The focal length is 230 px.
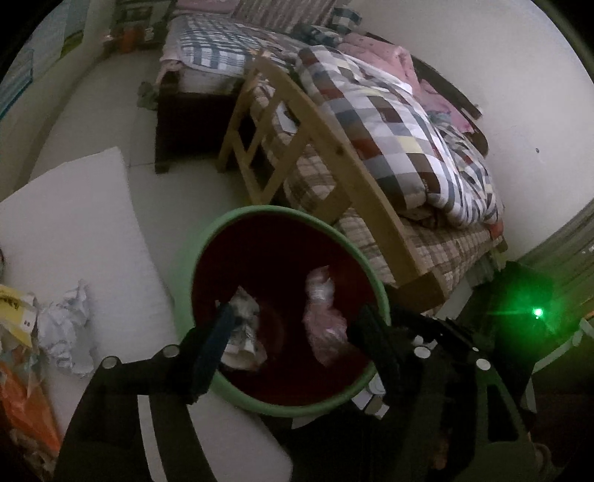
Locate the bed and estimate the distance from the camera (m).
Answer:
(334,163), 0.367 m

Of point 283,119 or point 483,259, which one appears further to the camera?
point 483,259

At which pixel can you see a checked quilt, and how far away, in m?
[390,141], 0.438 m

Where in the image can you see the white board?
[74, 222]

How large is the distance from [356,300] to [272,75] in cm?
57.2

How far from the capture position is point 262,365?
1.241ft

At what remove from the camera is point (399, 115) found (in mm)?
459

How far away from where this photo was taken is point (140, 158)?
0.748 metres

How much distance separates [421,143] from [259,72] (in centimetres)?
51.5

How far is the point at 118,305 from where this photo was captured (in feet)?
0.556

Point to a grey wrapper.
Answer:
[243, 326]

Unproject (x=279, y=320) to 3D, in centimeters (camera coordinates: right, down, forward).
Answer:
(-3.7, 14.4, 44.8)

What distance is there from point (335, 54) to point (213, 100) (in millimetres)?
452

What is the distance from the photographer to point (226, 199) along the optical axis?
2.782 feet

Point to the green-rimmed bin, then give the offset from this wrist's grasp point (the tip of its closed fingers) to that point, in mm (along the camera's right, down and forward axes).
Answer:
[208, 237], offset (-86, -46, 79)

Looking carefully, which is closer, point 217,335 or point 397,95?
point 217,335

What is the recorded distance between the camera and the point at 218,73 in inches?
20.69

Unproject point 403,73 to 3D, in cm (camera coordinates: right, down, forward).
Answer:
(74.8, -123.8, 112.5)

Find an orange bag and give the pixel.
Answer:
[26,404]

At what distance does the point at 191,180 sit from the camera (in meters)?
0.815

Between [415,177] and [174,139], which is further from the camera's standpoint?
[174,139]

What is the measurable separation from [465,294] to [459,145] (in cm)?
108.9

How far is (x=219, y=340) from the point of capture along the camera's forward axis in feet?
0.307
